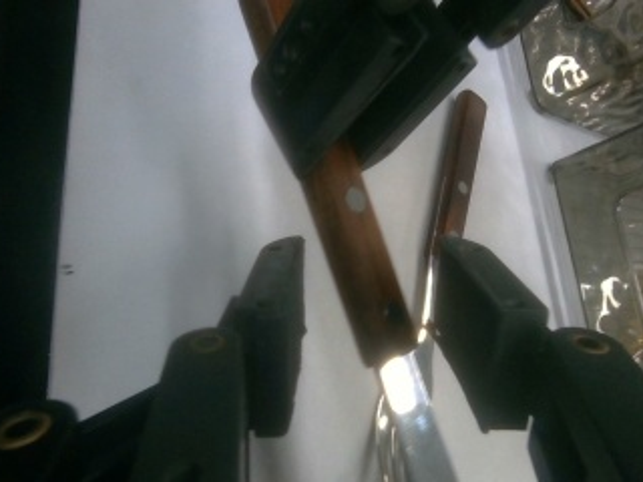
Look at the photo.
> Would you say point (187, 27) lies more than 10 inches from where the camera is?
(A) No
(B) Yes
(A)
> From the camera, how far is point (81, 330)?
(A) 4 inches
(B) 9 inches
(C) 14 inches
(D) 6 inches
(A)
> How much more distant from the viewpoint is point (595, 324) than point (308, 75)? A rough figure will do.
6 inches
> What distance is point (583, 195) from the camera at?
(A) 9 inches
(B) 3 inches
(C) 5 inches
(A)
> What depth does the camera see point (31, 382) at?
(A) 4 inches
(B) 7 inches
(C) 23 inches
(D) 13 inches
(A)
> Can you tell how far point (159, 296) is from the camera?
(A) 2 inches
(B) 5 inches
(B)
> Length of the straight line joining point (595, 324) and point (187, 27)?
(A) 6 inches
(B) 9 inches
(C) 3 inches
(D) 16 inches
(B)
